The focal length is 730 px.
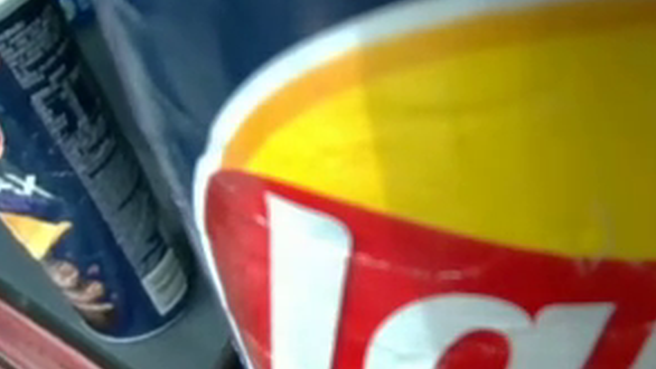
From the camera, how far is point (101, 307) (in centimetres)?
40.7

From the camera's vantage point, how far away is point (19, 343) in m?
0.465

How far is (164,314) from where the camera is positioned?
1.382 ft

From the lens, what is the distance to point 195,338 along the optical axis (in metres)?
0.420

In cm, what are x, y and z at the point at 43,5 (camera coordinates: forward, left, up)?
(30.0, 10.5, 6.6)

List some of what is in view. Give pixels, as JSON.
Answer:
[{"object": "can", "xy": [592, 303]}]

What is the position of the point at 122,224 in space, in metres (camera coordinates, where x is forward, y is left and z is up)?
(0.369, 0.097, -0.020)

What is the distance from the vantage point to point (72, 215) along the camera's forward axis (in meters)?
0.355

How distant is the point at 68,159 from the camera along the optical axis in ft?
1.090

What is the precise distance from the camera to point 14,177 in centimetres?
33.1

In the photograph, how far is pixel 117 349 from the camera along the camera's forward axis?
1.397ft
